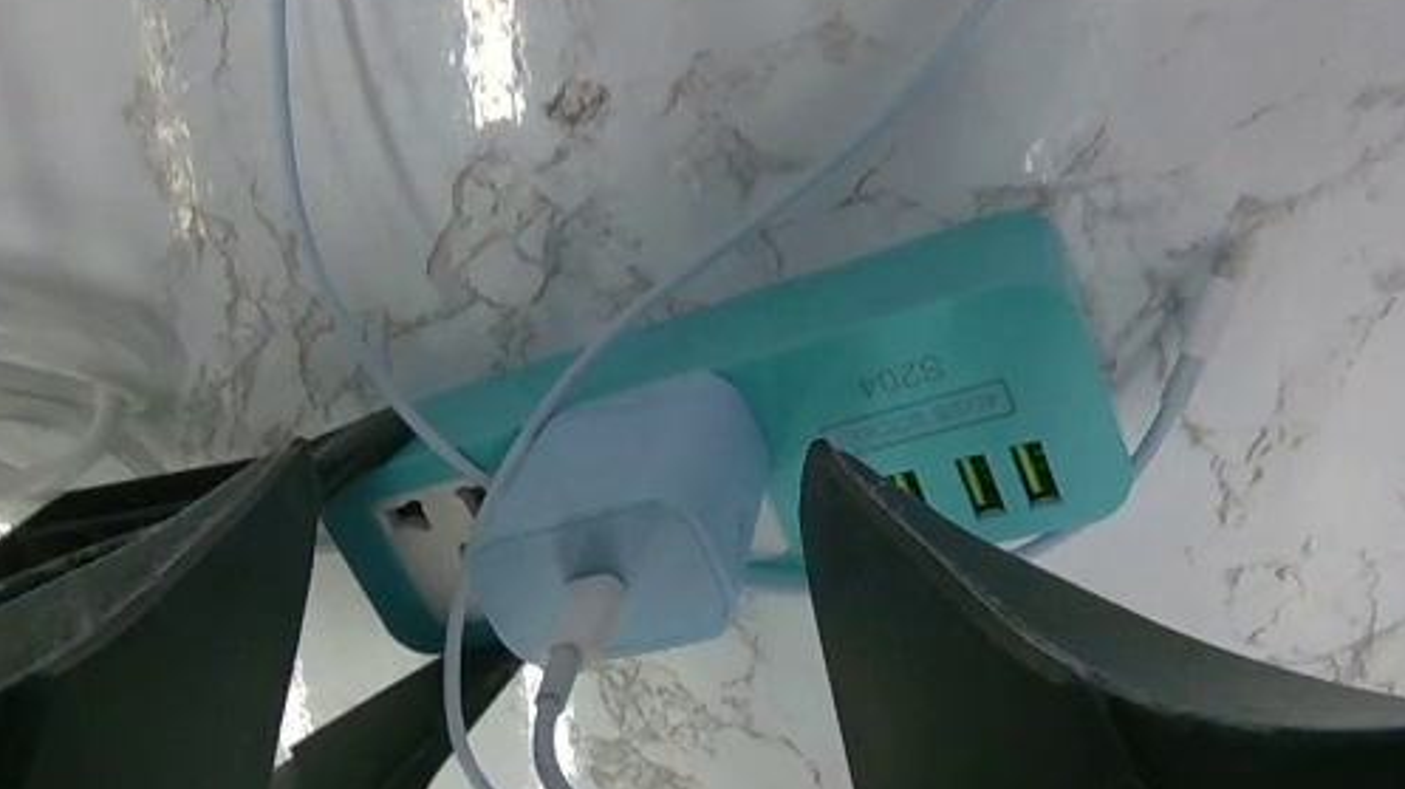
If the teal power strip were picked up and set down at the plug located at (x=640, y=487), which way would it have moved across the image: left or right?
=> Left.
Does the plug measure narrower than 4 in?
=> Yes.
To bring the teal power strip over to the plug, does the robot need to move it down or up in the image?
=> Down.
